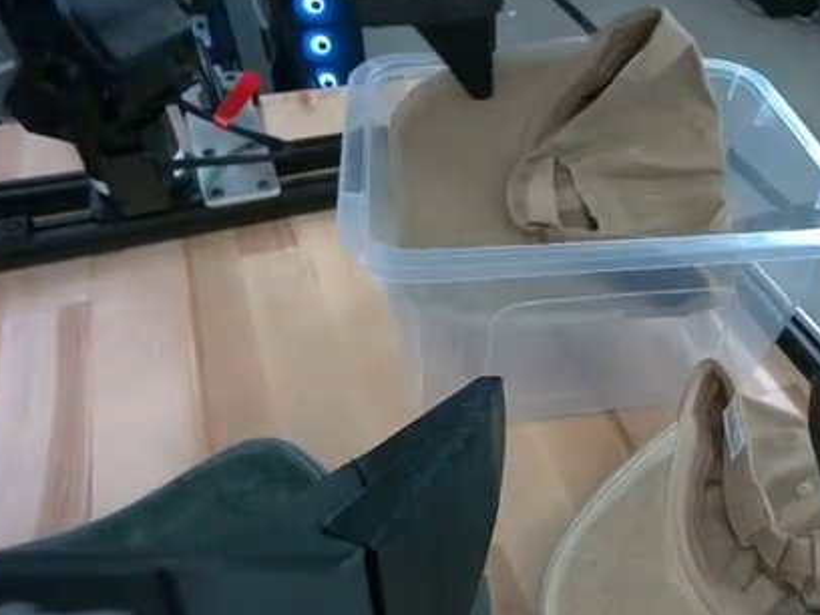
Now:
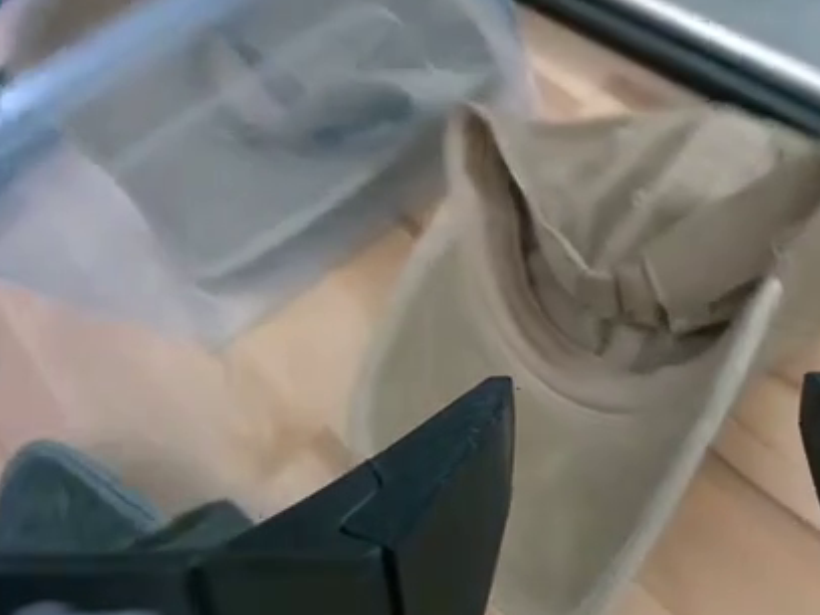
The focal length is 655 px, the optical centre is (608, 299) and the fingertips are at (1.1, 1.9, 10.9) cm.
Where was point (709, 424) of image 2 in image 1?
out of view
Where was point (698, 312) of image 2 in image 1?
out of view
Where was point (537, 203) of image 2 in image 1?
[750, 459]
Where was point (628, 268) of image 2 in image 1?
[800, 539]
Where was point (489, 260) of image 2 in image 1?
[687, 481]
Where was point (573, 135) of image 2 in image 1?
[762, 415]
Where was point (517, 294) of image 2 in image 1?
[693, 515]
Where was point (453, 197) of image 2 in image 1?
[681, 423]
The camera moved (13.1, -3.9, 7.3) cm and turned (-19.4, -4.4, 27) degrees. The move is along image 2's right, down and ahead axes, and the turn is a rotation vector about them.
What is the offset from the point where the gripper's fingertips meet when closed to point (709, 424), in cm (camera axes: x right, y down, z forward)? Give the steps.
Same point in image 1: out of view, so can't triangulate
Depth by eye ≈ 18.4 cm
Right of the camera = (x − centre x) × depth / focal length = (709 − 608) × 18.4 / 655 = 2.8 cm
Down from the camera = (y − centre y) × depth / focal length = (424 − 299) × 18.4 / 655 = 3.5 cm
From the fingertips = (right, down, depth) − fingertips = (2.8, 3.5, 18.4) − (1.1, 1.9, 10.9) = (1.7, 1.6, 7.5) cm
Would the fingertips close on that exact spot? no
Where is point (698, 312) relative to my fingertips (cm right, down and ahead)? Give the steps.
Same point in image 1: out of view, so can't triangulate
Depth by eye ≈ 25.2 cm
Right of the camera = (x − centre x) × depth / focal length = (698 − 608) × 25.2 / 655 = 3.5 cm
Down from the camera = (y − centre y) × depth / focal length = (312 − 299) × 25.2 / 655 = 0.5 cm
From the fingertips = (right, down, depth) − fingertips = (3.5, 0.5, 25.2) − (1.1, 1.9, 10.9) = (2.4, -1.4, 14.3) cm
Would the fingertips close on that exact spot? no
